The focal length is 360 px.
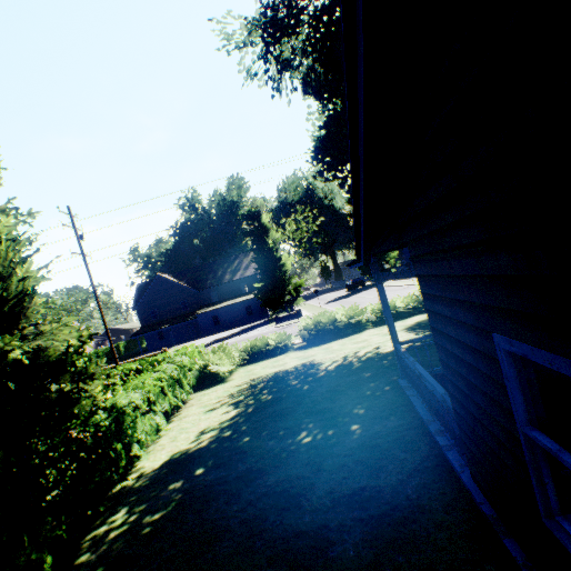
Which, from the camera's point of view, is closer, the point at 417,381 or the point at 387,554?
the point at 387,554

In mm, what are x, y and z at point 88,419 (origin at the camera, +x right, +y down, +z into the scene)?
(-4786, 3267, 8240)

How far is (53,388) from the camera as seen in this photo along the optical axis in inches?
355

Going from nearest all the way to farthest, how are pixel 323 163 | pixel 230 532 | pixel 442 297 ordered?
pixel 442 297 → pixel 230 532 → pixel 323 163

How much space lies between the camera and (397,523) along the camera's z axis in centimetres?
468

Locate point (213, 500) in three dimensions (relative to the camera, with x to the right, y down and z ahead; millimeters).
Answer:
(-1358, 4093, 6449)

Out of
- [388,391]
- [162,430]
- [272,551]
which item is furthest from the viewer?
[162,430]

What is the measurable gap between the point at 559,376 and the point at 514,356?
250 cm

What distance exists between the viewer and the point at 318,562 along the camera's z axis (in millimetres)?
4352

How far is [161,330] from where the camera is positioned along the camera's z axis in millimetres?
55759

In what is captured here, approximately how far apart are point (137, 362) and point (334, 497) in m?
17.2

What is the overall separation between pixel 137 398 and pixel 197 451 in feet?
8.16

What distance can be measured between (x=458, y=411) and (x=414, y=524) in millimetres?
1608

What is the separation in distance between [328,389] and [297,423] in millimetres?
2383

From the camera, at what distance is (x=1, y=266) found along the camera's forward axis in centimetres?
827

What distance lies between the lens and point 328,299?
5449 centimetres

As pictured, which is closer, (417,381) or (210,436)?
(417,381)

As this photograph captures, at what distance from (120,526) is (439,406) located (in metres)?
6.36

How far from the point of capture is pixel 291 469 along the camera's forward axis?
269 inches

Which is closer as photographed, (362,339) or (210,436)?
(210,436)

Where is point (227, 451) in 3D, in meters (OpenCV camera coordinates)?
(-1.45, 4.14, 8.51)

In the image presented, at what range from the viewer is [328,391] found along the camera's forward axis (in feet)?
36.0

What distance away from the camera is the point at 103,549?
19.0 ft
